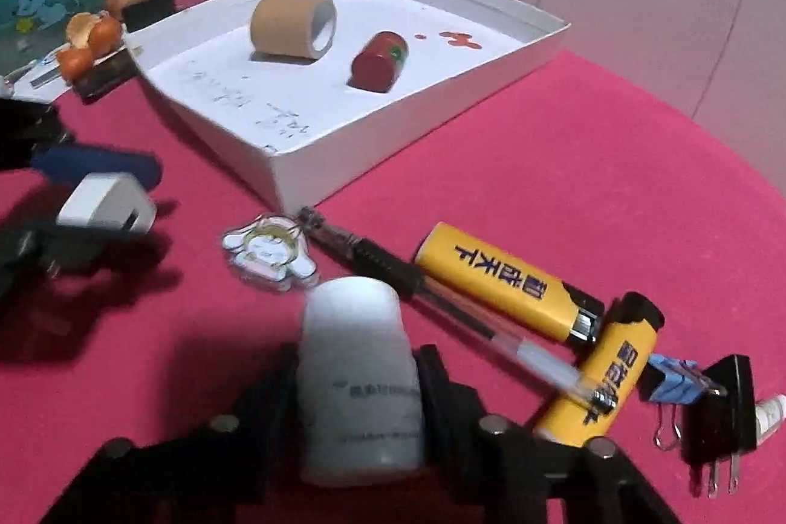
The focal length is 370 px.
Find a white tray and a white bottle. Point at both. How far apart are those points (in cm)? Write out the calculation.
White tray: pixel (289, 127), depth: about 20.3 cm
White bottle: pixel (360, 405), depth: about 8.7 cm
Difference across the image: about 11.8 cm
Depth difference = 20.3 - 8.7 = 11.6 cm
Distance = sqrt(difference across the image^2 + depth difference^2) = sqrt(11.8^2 + 11.6^2) = 16.5 cm
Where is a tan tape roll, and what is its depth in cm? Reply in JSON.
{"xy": [293, 26], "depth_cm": 21.8}
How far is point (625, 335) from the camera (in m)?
0.115
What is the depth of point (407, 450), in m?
0.082
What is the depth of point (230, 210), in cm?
17.1
